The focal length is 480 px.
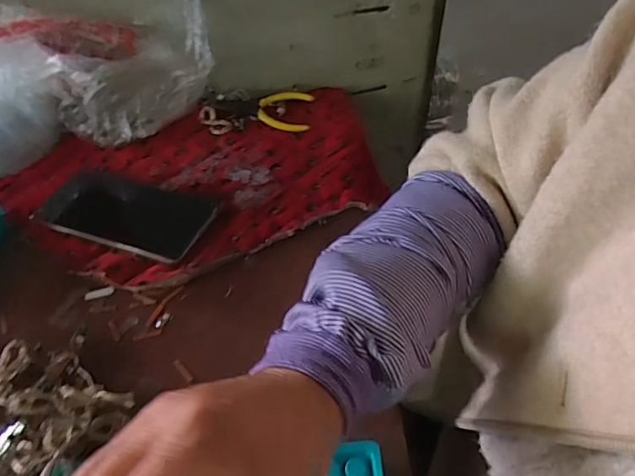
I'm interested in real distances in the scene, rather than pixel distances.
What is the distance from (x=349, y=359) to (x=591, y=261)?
0.144m

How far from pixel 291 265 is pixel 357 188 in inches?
4.16

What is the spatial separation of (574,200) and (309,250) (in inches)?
9.48

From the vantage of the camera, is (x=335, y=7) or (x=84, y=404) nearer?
(x=84, y=404)

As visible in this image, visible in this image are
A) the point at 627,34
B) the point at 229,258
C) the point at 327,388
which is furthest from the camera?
the point at 229,258

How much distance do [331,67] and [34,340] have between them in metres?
0.436

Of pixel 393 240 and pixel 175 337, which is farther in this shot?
pixel 175 337

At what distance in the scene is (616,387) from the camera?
8.80 inches

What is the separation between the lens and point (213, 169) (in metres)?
0.509

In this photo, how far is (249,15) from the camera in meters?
0.545

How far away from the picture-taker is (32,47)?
0.522 meters

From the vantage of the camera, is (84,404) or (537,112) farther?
(84,404)

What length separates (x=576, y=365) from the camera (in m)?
0.244

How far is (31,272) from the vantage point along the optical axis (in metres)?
0.431

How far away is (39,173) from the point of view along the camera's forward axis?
52.2 centimetres

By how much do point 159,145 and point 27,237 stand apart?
16.1cm

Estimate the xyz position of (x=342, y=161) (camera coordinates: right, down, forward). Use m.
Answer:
(0.026, -0.079, 0.500)

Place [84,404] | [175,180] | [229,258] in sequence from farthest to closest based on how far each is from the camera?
1. [175,180]
2. [229,258]
3. [84,404]

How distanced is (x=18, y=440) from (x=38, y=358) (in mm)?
72

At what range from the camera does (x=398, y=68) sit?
611 millimetres

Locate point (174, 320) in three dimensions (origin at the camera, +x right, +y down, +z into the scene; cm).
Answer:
(-11.7, 6.8, 39.5)

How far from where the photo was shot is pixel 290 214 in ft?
1.513

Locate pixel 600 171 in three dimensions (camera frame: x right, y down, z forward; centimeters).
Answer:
(13.8, -3.3, 23.9)
